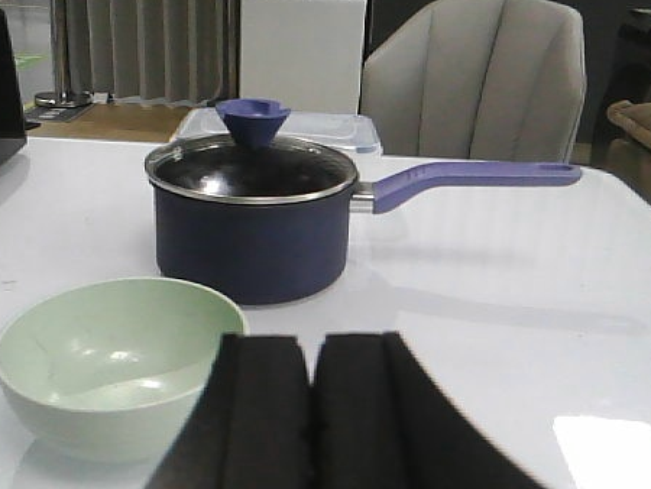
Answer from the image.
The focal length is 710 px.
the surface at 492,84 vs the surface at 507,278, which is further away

surface at 492,84

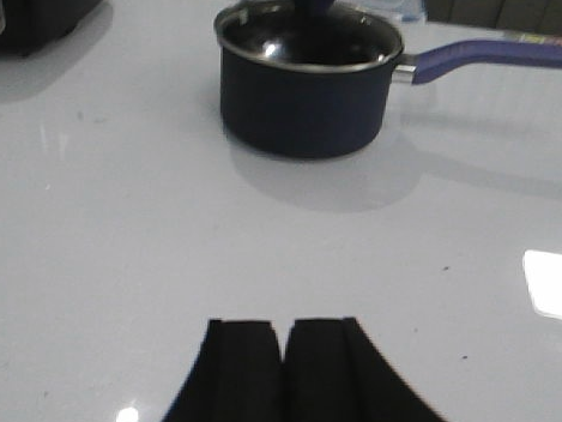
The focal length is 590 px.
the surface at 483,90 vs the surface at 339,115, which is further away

surface at 483,90

